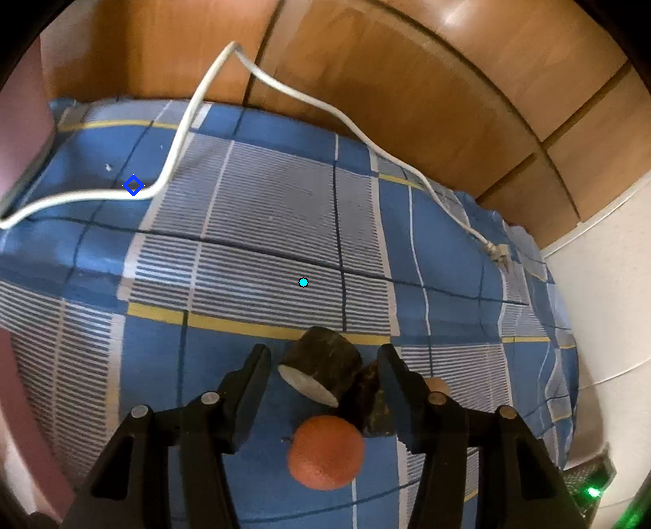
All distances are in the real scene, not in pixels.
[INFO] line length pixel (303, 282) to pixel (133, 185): 131 mm
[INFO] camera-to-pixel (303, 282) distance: 148 mm
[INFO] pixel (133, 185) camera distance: 118 mm
